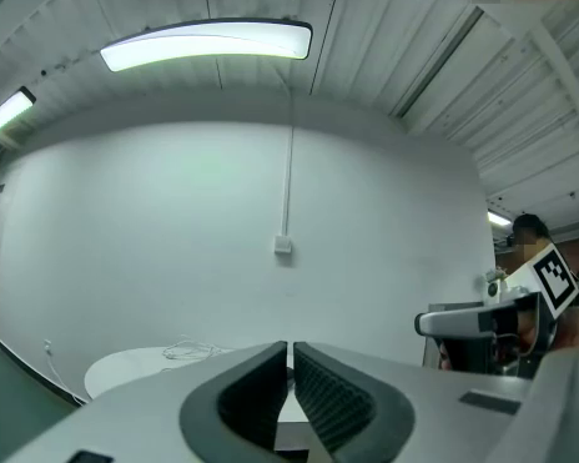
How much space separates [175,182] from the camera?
3.500 feet

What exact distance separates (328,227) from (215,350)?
3.019ft

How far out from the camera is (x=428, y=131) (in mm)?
1515

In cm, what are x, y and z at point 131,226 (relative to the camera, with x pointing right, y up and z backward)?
(-97.4, 5.3, -95.9)

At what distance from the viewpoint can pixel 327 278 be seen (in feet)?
3.363

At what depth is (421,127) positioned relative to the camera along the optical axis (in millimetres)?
1348

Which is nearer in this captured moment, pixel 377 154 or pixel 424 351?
pixel 424 351

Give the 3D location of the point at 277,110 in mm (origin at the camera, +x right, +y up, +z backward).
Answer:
(-82, 917, -1312)

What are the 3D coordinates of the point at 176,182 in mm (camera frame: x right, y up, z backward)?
(-704, 319, -1068)

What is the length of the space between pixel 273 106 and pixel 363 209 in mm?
1009

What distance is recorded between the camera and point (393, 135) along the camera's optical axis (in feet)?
4.615

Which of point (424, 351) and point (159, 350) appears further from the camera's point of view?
point (424, 351)

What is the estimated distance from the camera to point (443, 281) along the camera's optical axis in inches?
44.19

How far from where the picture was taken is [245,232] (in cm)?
103.7

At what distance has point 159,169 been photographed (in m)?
1.080

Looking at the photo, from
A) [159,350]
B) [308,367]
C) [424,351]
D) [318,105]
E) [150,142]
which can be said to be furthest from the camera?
[318,105]

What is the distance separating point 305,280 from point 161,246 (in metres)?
0.848

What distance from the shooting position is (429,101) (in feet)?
3.858

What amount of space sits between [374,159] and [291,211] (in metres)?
0.769

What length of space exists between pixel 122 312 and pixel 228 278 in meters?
0.700

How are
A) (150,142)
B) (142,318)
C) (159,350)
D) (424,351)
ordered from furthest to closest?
(150,142) > (424,351) > (142,318) > (159,350)

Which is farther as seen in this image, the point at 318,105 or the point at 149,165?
the point at 318,105

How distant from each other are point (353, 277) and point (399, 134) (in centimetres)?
130.5
